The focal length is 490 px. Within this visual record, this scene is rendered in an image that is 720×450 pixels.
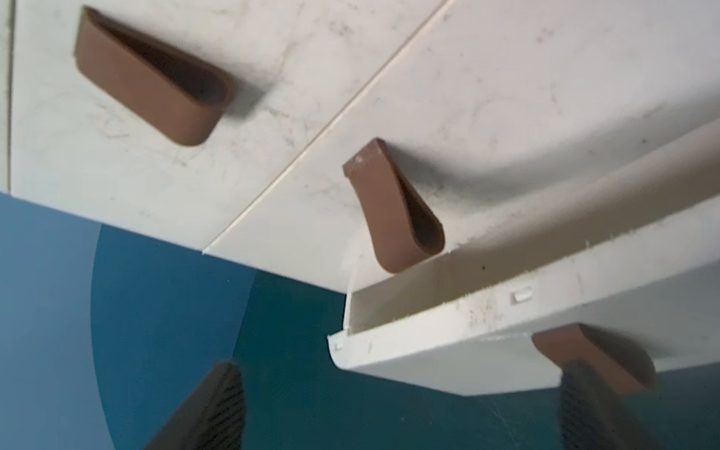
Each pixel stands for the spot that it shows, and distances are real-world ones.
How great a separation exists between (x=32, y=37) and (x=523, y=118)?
12.2 cm

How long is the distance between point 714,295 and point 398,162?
90 millimetres

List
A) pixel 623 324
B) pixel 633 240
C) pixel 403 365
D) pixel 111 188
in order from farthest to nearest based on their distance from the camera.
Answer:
1. pixel 403 365
2. pixel 111 188
3. pixel 623 324
4. pixel 633 240

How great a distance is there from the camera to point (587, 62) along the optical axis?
0.10 meters

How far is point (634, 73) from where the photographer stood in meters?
0.10

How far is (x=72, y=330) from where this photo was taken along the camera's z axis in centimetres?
64.0

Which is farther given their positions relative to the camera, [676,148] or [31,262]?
[31,262]

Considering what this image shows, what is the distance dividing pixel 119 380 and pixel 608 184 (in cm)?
66.2

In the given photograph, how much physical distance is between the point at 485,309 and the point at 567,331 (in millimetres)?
27

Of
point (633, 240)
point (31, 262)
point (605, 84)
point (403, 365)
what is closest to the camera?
point (605, 84)

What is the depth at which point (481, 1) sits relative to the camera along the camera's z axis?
0.09m

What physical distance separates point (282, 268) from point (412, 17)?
0.490ft

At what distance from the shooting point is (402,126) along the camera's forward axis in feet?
0.42

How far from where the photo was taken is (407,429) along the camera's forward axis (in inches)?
12.59

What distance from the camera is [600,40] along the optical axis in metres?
0.10

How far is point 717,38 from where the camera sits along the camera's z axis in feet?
0.30

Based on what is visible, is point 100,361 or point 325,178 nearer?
point 325,178

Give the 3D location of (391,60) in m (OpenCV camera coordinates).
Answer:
(0.007, -0.035, 0.107)

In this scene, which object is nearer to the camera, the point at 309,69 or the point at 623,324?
the point at 309,69

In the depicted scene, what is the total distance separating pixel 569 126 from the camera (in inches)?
4.74

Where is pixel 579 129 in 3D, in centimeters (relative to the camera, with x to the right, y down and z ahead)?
(5.7, -2.3, 12.1)

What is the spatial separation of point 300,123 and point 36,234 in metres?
0.62

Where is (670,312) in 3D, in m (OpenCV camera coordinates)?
(0.089, 0.022, 0.141)
